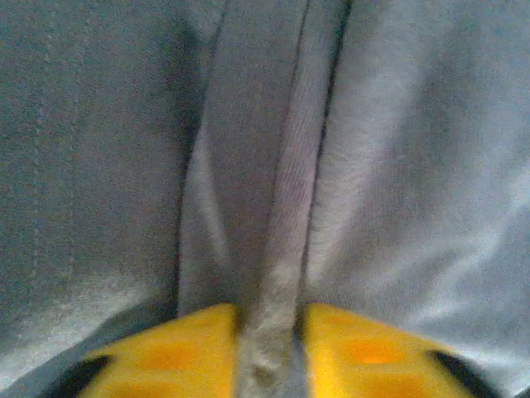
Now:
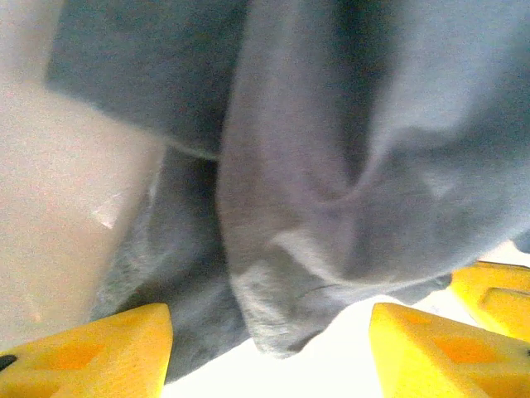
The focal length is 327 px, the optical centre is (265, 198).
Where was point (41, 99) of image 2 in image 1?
out of view
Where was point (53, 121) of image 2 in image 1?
out of view
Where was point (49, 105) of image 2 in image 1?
out of view
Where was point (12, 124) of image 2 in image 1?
out of view
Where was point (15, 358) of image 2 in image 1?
on the gripper
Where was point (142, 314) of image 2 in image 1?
on the gripper
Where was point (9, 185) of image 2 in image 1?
out of view
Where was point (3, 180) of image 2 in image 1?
out of view
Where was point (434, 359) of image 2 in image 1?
on the gripper
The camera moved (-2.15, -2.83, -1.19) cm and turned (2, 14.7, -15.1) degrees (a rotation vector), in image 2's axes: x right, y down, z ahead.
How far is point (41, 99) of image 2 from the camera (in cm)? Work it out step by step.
Match in image 1: out of view, so can't triangulate
Depth ~ 6.3 cm
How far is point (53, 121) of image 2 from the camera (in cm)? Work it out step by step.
Match in image 1: out of view, so can't triangulate
Depth ~ 6.6 cm
